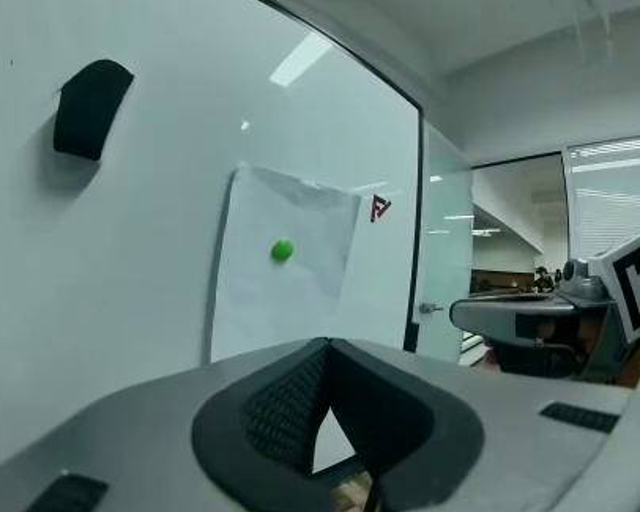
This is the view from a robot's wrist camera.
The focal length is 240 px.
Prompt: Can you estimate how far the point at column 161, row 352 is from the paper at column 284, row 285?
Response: 185 mm.

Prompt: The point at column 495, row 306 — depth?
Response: 164 mm.

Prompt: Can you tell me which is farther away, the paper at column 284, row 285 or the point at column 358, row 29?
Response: The point at column 358, row 29.

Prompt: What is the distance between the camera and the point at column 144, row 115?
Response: 219 mm.

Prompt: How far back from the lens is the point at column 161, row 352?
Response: 258 mm.

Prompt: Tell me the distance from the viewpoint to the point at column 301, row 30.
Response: 322 mm.

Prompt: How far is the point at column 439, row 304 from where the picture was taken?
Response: 1871 mm.

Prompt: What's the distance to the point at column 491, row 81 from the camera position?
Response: 1785 mm.

